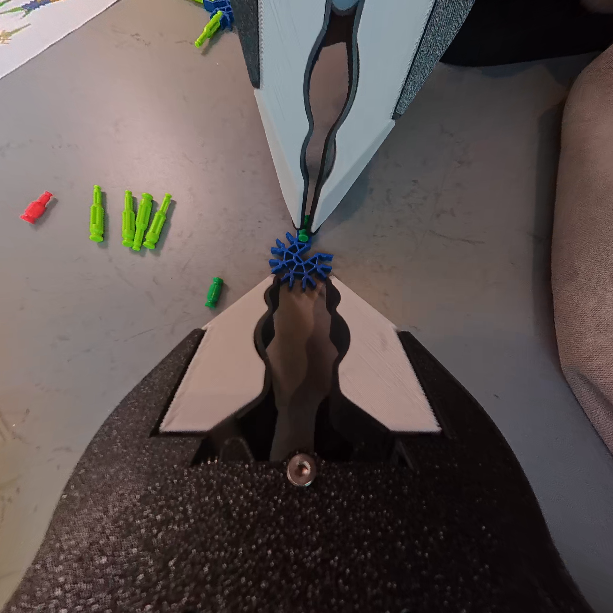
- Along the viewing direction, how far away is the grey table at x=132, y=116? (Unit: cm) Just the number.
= 18.0
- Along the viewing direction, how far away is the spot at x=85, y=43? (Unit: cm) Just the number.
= 19.4
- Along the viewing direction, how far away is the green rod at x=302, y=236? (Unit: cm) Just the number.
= 15.5
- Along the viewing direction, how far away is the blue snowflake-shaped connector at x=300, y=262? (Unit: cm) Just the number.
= 15.4
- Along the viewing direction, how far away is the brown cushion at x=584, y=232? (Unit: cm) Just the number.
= 14.7
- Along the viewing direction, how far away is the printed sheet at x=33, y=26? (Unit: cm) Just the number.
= 19.5
